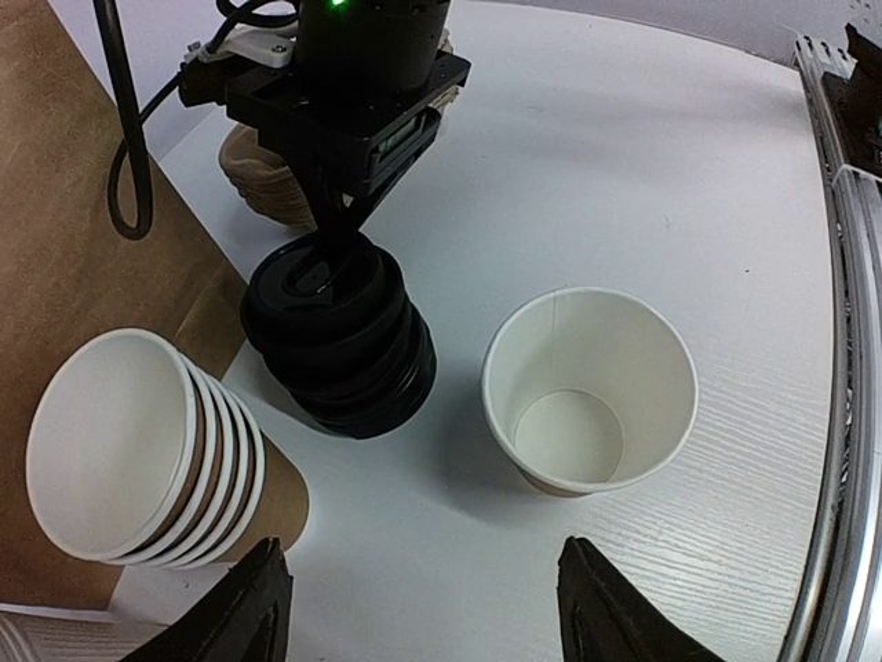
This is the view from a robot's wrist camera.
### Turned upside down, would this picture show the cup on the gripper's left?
yes

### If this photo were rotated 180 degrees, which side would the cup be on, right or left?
left

